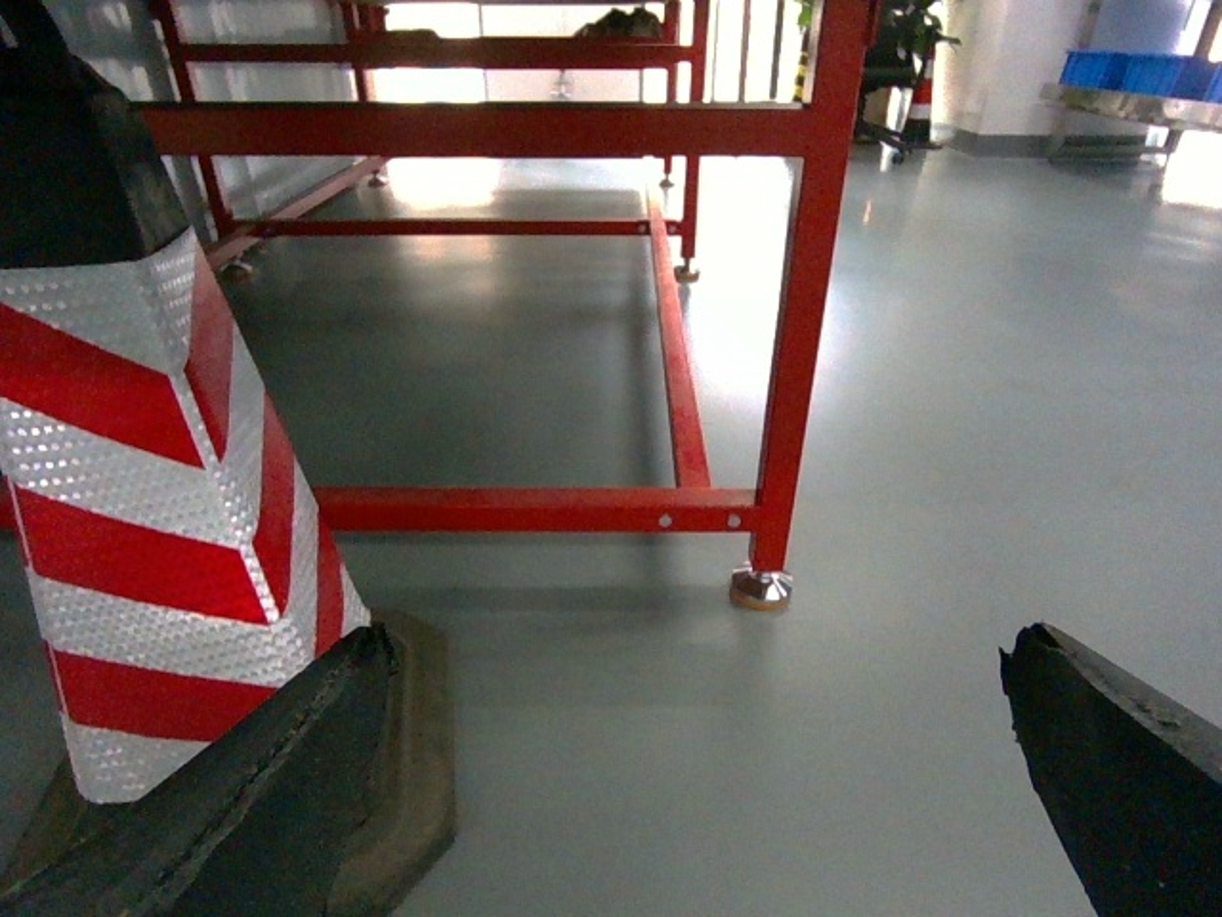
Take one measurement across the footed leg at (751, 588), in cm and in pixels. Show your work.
True size ≈ 7.7 cm
Edge pixels: (729, 585), (791, 594)
Size in pixels = √((791 − 729)² + (594 − 585)²) = 63 px
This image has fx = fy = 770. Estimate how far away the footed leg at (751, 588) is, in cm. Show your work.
Depth = focal length × true size / size in pixels = 770 × 7.7 / 63 = 94.1 cm
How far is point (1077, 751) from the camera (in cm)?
8.6
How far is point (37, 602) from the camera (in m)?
0.532
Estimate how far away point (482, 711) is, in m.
0.805
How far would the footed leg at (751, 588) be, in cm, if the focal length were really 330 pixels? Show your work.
Depth = focal length × true size / size in pixels = 330 × 7.7 / 63 = 40.3 cm
